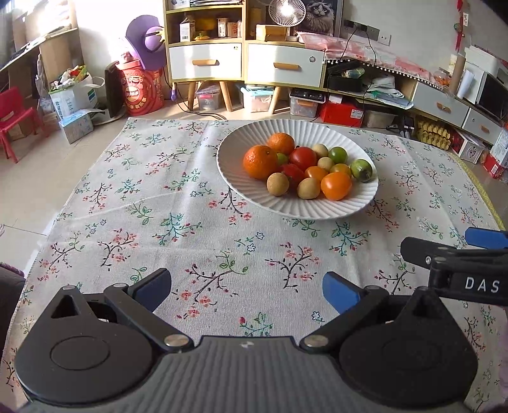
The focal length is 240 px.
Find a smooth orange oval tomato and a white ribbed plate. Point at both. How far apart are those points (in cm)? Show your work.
Smooth orange oval tomato: pixel (336, 185), depth ≈ 24.8 cm
White ribbed plate: pixel (307, 134), depth ≈ 34.6 cm
Difference in the image plane ≈ 9.5 cm
Depth difference = 34.6 - 24.8 = 9.8 cm
Straight-line distance = √(difference in the image plane² + depth difference²) = √(9.5² + 9.8²) = 13.6 cm
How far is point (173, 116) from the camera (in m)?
1.154
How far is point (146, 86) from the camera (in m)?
1.085
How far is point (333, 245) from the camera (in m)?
0.250
